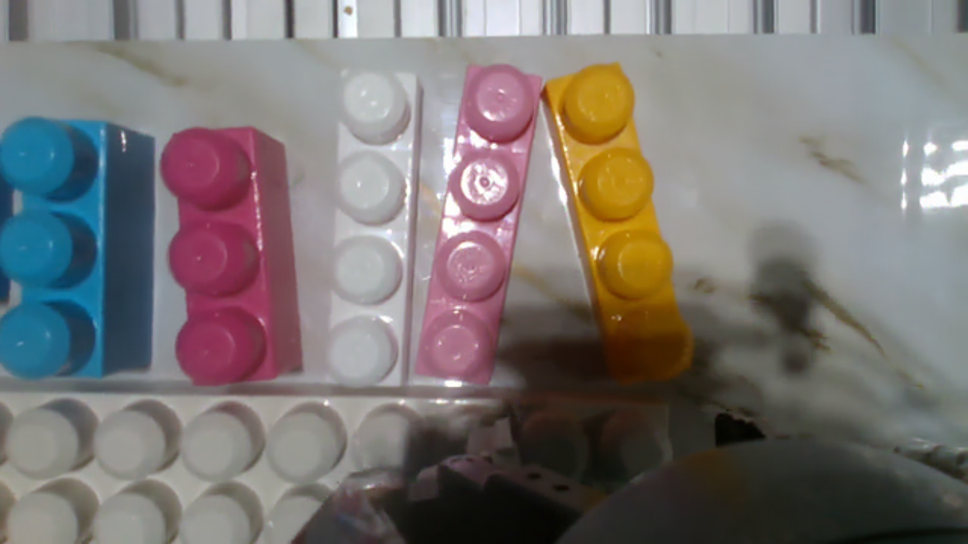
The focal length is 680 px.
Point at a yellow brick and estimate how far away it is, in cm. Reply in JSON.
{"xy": [590, 97], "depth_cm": 25.7}
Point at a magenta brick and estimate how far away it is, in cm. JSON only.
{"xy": [223, 165], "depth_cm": 23.8}
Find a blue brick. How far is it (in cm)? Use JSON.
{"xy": [79, 163], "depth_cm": 24.3}
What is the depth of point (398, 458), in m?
0.259
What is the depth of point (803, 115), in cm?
29.8
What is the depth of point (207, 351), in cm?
24.0
